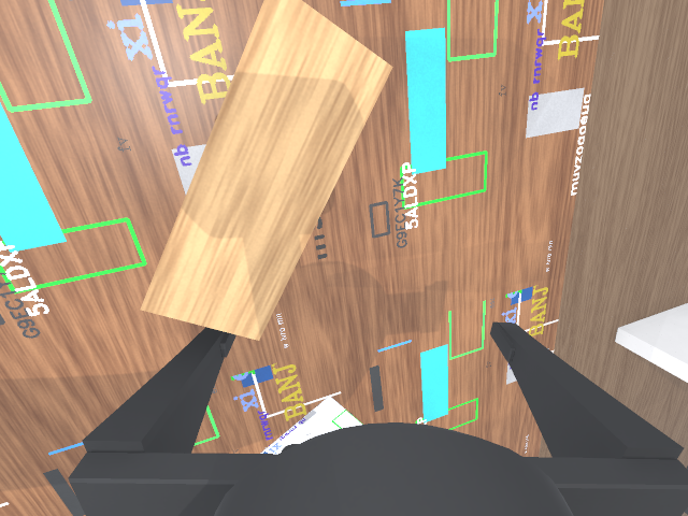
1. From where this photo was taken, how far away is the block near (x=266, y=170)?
Its depth is about 8.4 cm.
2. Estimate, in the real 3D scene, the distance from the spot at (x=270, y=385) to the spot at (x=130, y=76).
Around 13.7 cm, point to point.
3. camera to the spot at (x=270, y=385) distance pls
I'd estimate 16.8 cm.
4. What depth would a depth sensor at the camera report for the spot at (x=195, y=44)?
Its depth is about 11.3 cm.
